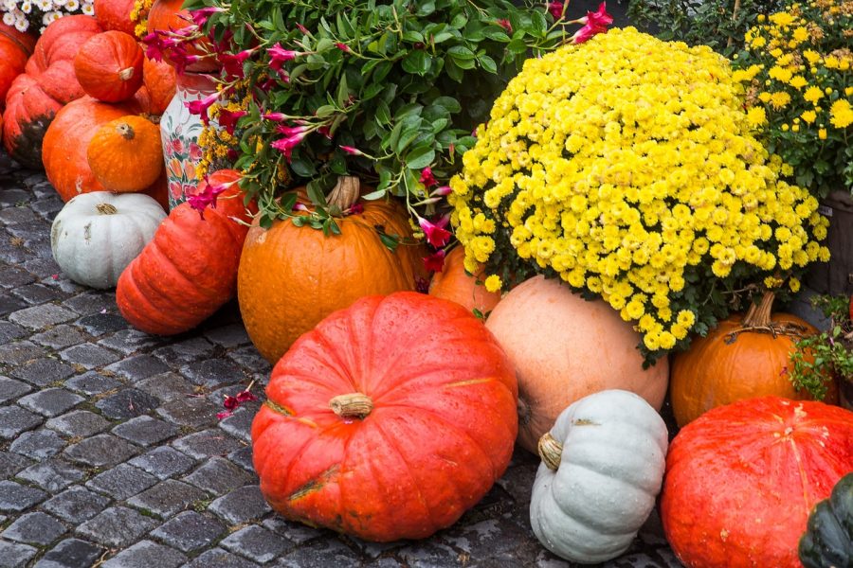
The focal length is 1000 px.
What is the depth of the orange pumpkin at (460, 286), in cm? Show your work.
Opposite edges: (442, 267), (497, 303)
Real size ≈ 26.2 cm
Apparent size = √((497 - 442)² + (303 - 267)²) = 66 px
Distance from the camera = focal length · real size / apparent size = 1000 · 26.2 / 66 = 397.0 cm
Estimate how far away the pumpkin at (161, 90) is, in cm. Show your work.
Opposite edges: (159, 61), (159, 115)
Real size ≈ 29.1 cm
Apparent size = 115 - 61 = 54 px
Distance from the camera = focal length · real size / apparent size = 1000 · 29.1 / 54 = 538.9 cm
